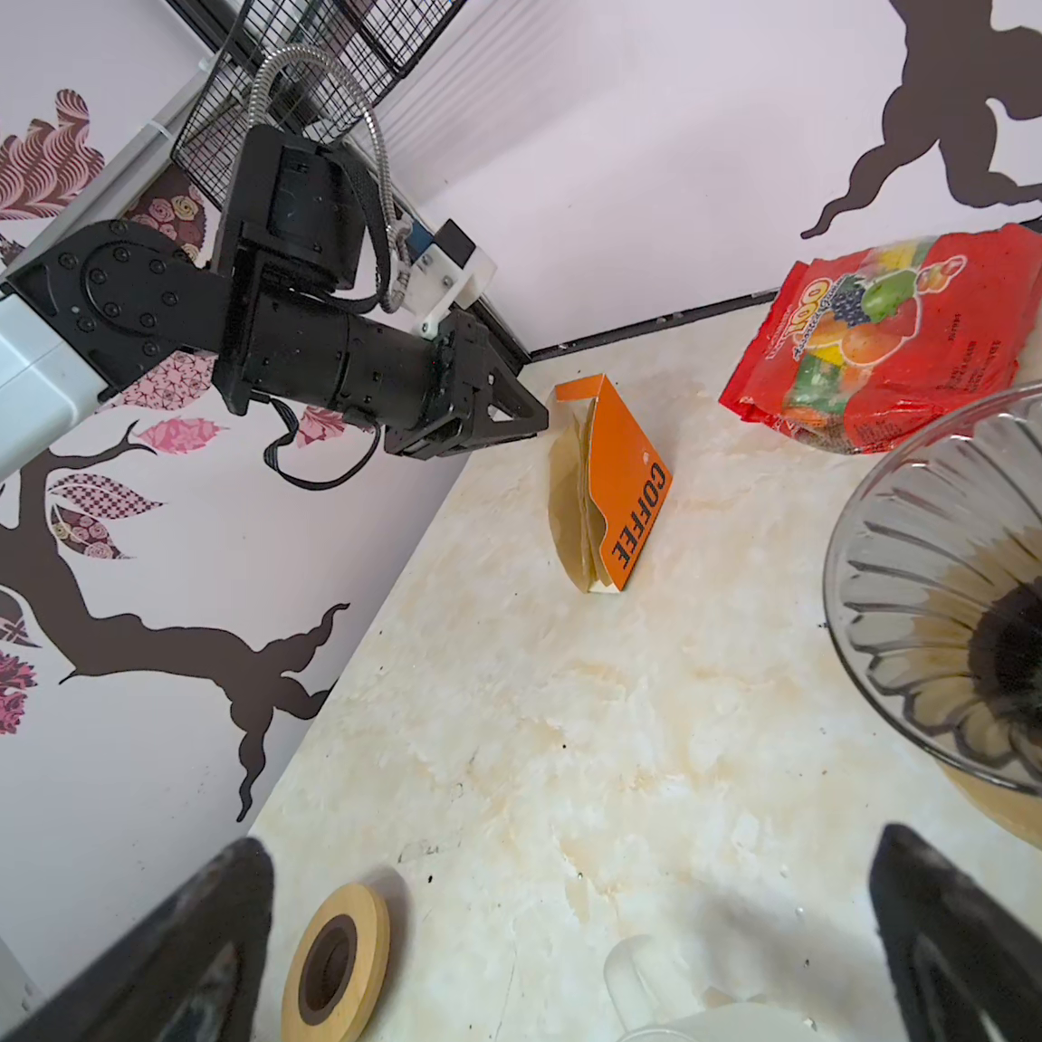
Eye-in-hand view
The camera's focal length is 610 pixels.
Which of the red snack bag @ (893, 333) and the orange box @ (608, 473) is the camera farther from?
the orange box
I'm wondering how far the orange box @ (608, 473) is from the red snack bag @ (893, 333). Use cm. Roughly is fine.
21 centimetres
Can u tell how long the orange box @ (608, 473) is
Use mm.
148 millimetres
